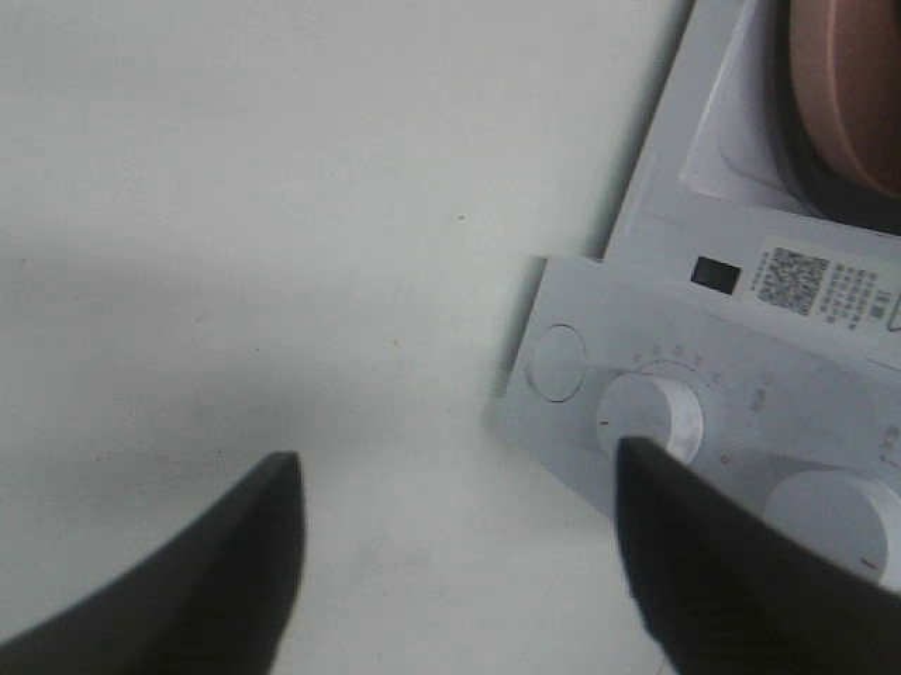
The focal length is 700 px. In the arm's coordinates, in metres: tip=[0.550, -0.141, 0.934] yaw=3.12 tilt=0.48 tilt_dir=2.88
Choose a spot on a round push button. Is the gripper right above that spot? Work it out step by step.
Round push button: pixel (558, 362)
Spot straight below the gripper: (218, 192)
Offset right in the picture ≈ 0.129 m
Offset up in the picture ≈ -0.082 m
Picture right, in the arm's axes = (cos(yaw), sin(yaw)) = (cos(3.12), sin(3.12)) = (-1.000, 0.022)
Picture up, in the arm's axes = (-sin(yaw), cos(yaw)) = (-0.022, -1.000)
Move = offset right * picture right + offset up * picture up = 0.129 * (-1.000, 0.022) + (-0.082) * (-0.022, -1.000) = (-0.127, 0.085) m
New position = tip + move = (0.550, -0.141) + (-0.127, 0.085) = (0.423, -0.056) m
Length of the move = sqrt((-0.127)^2 + 0.085^2) = 0.153 m
Lined up (within 0.02 m)? 0.153 >= 0.02, so no
